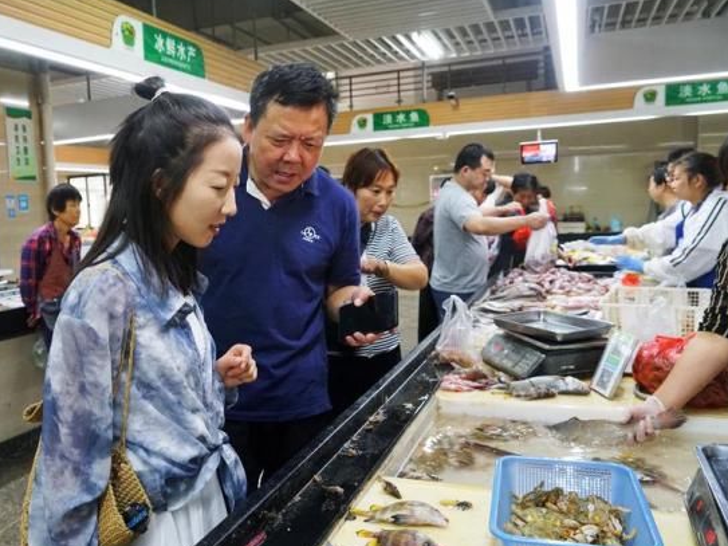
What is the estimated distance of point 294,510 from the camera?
1.14 m

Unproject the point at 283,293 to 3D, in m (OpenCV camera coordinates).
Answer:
(-0.26, 0.06, 1.77)

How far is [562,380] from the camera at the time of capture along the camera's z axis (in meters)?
2.00

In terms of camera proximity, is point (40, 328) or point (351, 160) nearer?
point (351, 160)

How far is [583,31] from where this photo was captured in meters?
4.55

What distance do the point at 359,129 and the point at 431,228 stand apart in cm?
583

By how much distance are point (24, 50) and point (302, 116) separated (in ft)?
9.32

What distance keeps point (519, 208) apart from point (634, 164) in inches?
322

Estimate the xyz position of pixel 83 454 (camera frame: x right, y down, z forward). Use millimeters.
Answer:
(-498, 322, 984)

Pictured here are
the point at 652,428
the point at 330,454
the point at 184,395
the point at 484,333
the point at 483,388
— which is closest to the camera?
the point at 184,395

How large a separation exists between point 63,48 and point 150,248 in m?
3.32

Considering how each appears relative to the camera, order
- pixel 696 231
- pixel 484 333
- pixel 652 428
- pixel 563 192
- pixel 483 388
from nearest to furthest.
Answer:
pixel 652 428, pixel 483 388, pixel 484 333, pixel 696 231, pixel 563 192

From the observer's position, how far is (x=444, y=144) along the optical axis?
13.2m

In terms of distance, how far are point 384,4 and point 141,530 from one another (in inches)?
216

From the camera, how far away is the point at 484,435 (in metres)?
1.77

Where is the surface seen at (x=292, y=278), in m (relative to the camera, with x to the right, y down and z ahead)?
(-0.23, 0.02, 1.79)

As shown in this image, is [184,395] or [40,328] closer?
[184,395]

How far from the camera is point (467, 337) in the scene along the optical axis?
8.03ft

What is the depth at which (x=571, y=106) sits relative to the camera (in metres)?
9.41

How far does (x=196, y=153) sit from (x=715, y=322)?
1615mm

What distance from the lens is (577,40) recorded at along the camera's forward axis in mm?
4545

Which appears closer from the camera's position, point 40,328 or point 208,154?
point 208,154

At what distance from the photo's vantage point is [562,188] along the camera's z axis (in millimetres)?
12456
